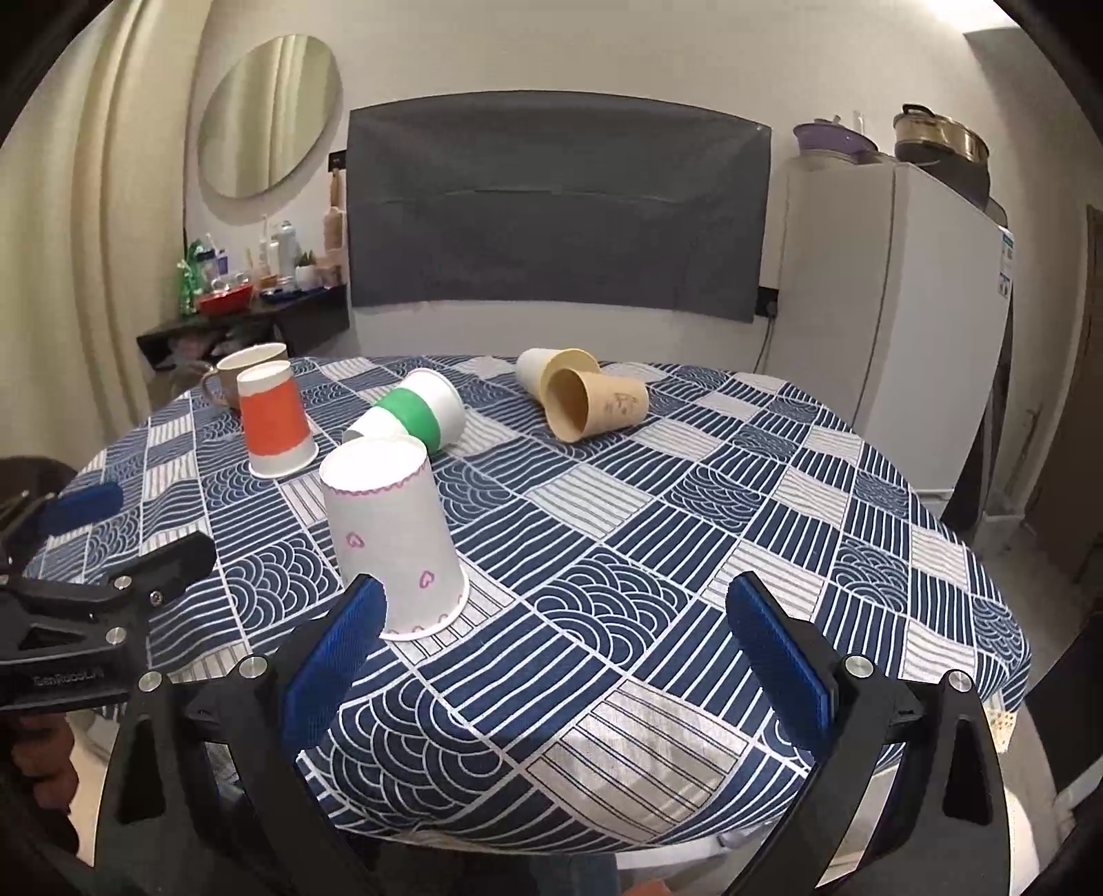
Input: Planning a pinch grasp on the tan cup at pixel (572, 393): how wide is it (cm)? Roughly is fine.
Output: Something like 6 cm.
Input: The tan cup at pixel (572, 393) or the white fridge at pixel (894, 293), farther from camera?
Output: It would be the white fridge.
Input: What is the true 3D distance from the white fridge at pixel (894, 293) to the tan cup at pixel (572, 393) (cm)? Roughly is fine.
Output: Approximately 69 cm.
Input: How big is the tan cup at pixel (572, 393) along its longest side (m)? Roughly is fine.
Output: That's around 0.10 m.
